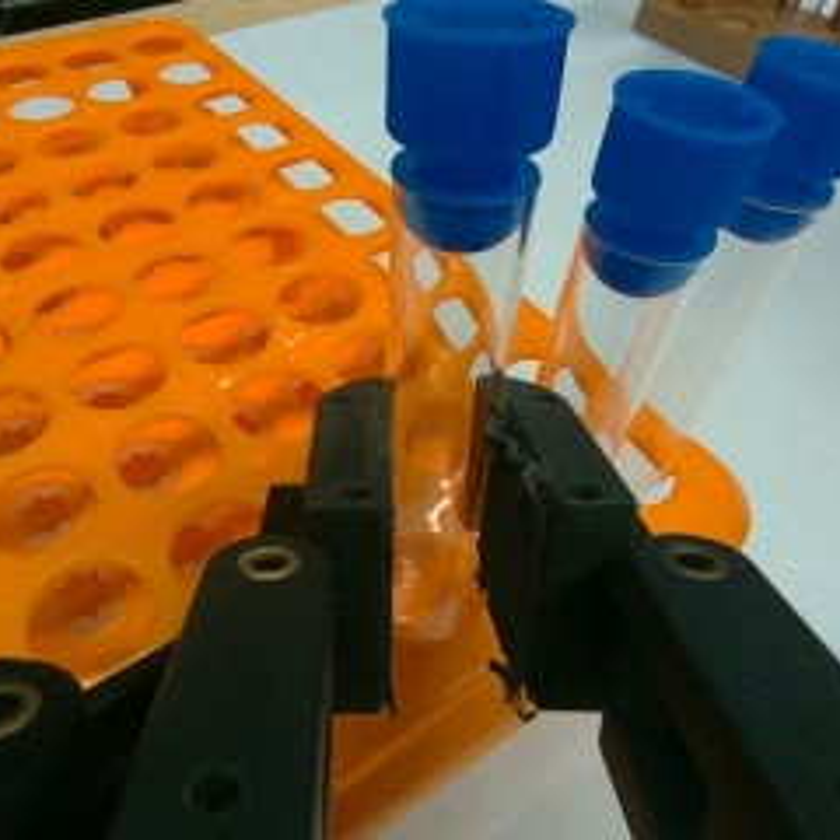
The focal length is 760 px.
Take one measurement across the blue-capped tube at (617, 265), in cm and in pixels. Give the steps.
True span ≈ 3.6 cm
Edges: (557, 389), (710, 79)
Span in the image = √((710 - 557)² + (389 - 79)²) = 346 px
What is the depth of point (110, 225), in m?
0.182
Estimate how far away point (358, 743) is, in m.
0.100
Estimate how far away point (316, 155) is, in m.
0.203
